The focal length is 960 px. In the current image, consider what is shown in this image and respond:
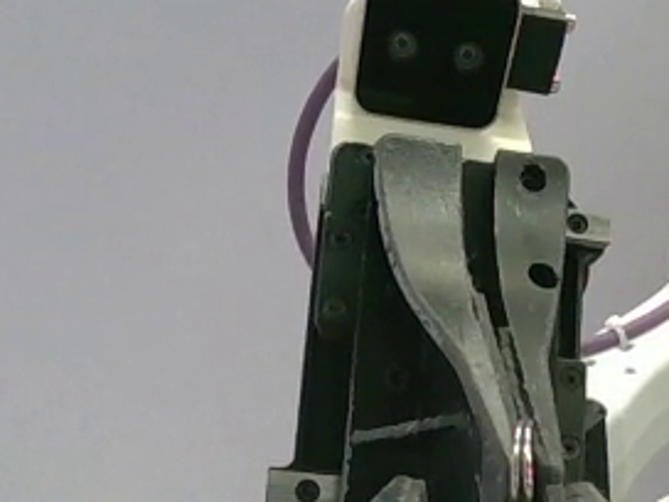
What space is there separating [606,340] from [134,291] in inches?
18.57

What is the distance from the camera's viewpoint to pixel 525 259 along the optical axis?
8.78 inches

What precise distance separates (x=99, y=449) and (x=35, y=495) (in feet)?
0.239

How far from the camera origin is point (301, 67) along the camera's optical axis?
0.756 metres

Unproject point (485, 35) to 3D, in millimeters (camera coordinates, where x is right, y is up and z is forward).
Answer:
(41, 57, 263)

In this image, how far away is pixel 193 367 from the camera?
0.817 m

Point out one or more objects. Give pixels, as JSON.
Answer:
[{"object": "keyring", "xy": [520, 481]}]

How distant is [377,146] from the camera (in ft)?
0.794

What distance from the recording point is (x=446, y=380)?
20.7 centimetres

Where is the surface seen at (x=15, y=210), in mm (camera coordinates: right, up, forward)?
(-241, 28, 799)

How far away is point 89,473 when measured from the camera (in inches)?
33.25

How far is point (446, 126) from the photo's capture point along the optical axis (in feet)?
0.899

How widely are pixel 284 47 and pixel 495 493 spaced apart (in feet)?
2.068

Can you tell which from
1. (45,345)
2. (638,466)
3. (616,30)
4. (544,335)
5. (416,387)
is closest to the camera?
(544,335)

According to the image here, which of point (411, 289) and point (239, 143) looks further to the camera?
point (239, 143)

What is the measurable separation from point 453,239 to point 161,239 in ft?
1.945

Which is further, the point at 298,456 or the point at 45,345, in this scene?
the point at 45,345

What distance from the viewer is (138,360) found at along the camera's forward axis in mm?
819
